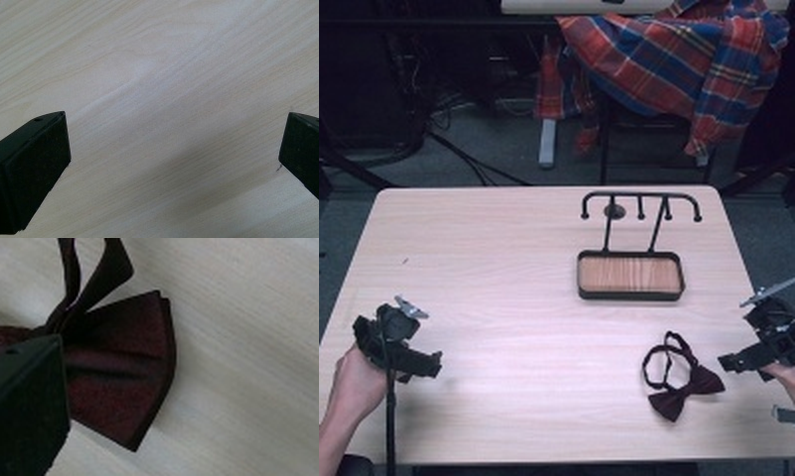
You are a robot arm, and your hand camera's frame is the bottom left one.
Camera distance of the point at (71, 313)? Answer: approx. 15.5 cm
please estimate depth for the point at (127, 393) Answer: approx. 16.0 cm
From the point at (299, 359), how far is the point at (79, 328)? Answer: approx. 8.4 cm
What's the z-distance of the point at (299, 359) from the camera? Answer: approx. 16.4 cm
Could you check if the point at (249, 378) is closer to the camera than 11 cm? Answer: no
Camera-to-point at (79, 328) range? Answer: approx. 16.4 cm
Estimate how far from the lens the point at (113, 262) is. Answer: approx. 15.0 cm
